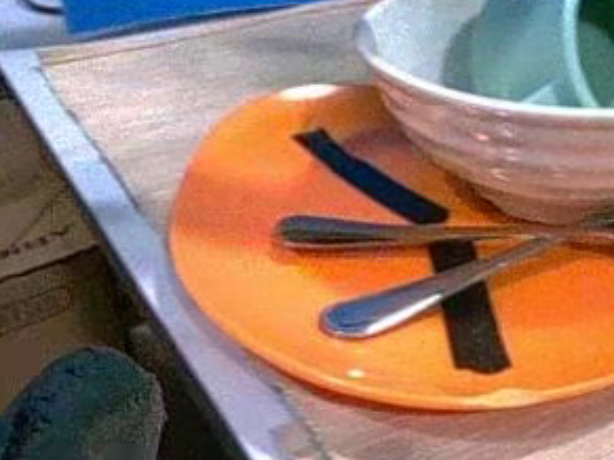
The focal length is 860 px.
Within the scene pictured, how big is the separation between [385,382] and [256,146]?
16.6 centimetres

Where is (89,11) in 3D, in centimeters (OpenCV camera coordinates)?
(-13.3, -13.3, 55.3)

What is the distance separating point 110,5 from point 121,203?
0.736 ft

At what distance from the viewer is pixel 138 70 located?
1.662ft

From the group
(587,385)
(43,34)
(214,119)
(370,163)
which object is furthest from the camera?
(43,34)

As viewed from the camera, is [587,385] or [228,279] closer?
[587,385]

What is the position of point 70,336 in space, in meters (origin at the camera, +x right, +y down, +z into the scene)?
(-0.179, 0.083, 0.665)

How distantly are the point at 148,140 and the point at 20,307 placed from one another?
0.268m

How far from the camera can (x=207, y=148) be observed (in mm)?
375

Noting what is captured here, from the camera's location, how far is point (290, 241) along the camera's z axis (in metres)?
0.309

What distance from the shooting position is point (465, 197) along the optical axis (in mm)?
334

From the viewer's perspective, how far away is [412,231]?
0.991 ft

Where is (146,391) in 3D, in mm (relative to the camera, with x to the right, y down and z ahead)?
(-18, 18, 96)

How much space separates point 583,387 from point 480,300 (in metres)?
0.055

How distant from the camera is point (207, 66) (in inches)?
19.75

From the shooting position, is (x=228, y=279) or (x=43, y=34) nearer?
(x=228, y=279)

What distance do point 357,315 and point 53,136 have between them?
23.6 centimetres

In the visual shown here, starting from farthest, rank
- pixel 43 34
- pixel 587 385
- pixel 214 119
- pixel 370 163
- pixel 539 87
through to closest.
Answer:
pixel 43 34 → pixel 214 119 → pixel 370 163 → pixel 539 87 → pixel 587 385

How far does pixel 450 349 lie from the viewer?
254mm

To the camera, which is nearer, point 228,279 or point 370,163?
point 228,279

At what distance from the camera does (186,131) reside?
0.430 metres

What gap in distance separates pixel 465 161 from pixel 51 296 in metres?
0.444

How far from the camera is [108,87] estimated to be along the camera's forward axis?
0.488 metres
